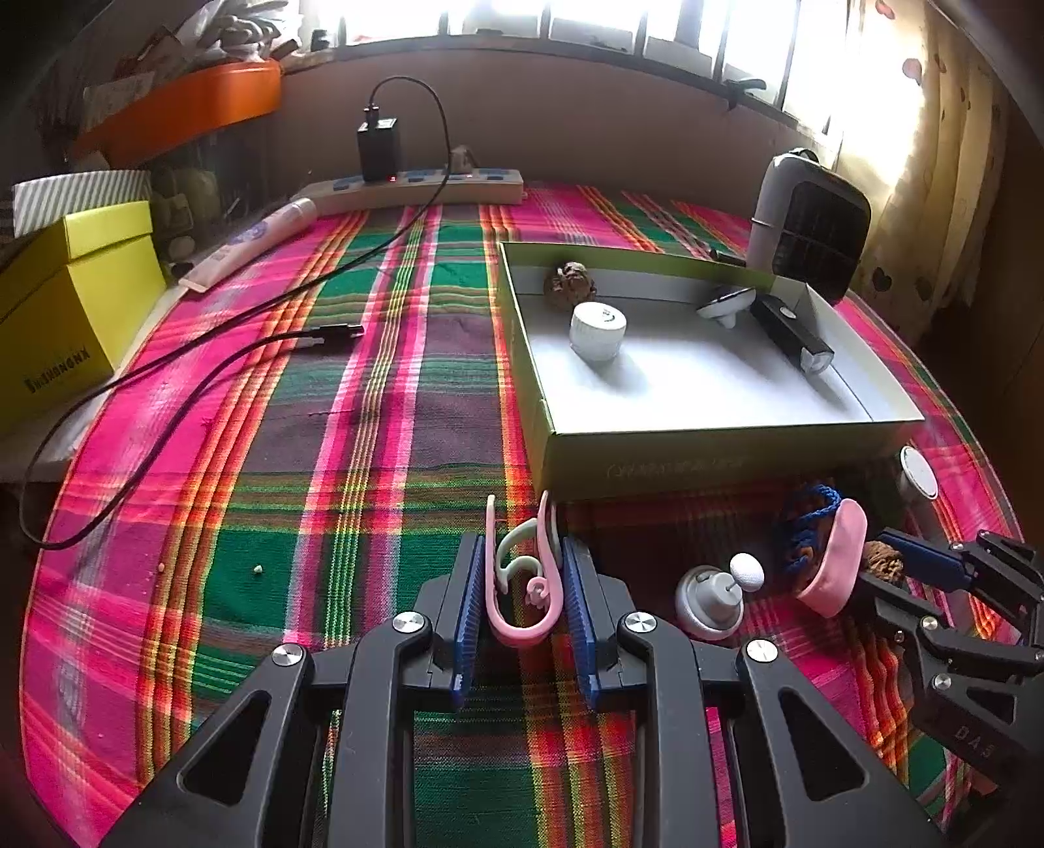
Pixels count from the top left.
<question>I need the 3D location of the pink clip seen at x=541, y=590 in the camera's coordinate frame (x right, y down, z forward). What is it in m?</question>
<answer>(0.006, 0.043, 0.112)</answer>
